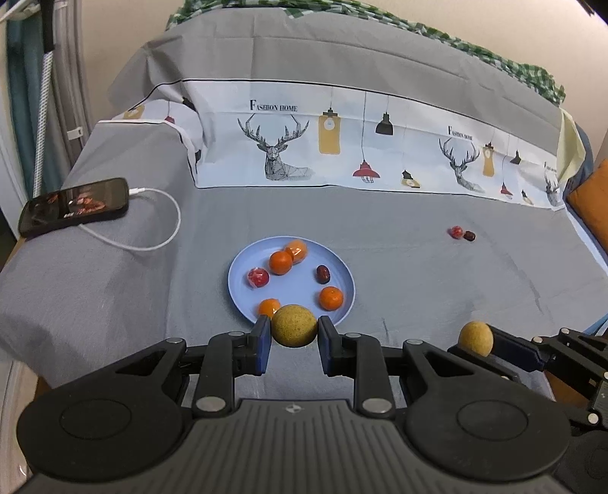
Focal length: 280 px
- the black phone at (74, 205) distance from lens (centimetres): 26.7
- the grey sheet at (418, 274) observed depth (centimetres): 50.4
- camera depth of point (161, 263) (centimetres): 36.6
